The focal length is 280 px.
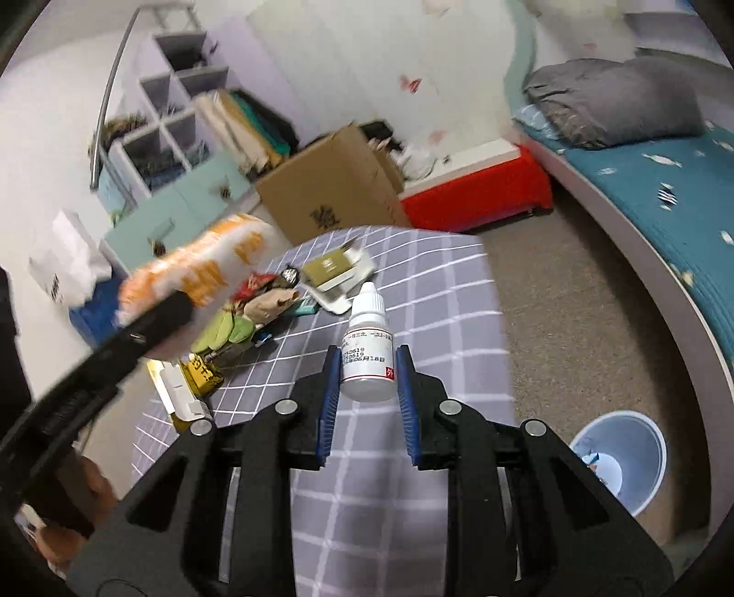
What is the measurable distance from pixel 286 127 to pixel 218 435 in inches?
63.11

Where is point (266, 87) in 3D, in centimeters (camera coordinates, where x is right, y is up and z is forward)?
(-61.0, 116.8, 131.0)

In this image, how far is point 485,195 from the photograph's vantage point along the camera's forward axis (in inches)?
50.99

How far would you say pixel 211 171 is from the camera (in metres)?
1.018

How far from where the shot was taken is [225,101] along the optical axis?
1.069 m

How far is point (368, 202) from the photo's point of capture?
3.559 feet

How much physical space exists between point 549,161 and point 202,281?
139.9 cm

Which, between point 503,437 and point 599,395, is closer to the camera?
point 503,437

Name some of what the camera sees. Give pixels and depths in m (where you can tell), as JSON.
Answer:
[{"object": "table", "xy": [450, 294], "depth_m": 0.231}, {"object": "pale blue waste bin", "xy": [617, 459]}, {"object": "cardboard box", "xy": [330, 193], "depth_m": 1.066}, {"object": "red storage box", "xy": [477, 193], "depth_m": 1.299}, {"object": "small white dropper bottle", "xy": [367, 354], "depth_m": 0.111}]

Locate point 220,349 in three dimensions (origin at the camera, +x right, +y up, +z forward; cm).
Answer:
(-16.1, -7.2, 27.2)

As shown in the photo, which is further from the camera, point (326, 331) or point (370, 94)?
point (370, 94)

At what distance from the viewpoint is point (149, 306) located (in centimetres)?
10.9

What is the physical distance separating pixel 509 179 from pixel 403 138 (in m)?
0.668

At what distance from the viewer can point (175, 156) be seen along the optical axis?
88.1 centimetres

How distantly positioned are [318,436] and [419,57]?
1.711 meters

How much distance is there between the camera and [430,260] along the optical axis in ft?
0.923

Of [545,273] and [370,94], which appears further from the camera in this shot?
[370,94]

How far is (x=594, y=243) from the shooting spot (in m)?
0.973
